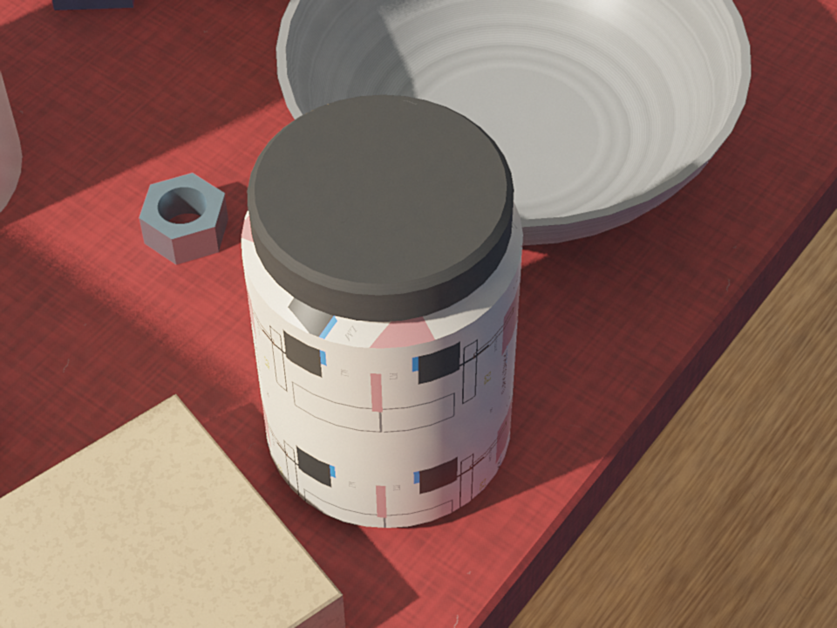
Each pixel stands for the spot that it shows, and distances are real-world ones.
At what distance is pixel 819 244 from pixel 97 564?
1184 mm

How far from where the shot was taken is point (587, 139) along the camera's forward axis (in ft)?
1.980

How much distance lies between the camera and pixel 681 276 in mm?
571

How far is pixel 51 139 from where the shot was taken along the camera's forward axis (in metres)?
0.610

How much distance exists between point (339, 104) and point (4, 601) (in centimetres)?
16.5

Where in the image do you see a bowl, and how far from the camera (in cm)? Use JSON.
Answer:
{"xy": [543, 89], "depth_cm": 61.8}

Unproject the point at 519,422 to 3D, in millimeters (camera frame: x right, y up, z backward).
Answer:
(31, -34, -536)

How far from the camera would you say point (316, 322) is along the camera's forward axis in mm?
438

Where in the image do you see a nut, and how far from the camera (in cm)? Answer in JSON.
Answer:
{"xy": [180, 202], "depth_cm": 58.4}

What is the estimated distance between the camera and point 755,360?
1488mm

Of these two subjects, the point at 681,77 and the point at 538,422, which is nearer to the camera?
the point at 538,422

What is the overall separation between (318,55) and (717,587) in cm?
85.9

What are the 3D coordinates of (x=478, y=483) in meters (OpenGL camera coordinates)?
(0.018, -0.050, -0.508)

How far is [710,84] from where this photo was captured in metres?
0.588

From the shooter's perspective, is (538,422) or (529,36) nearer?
(538,422)

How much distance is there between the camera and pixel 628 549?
1.375 m

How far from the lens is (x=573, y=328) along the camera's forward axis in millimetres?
558

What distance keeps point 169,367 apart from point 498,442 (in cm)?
11.4
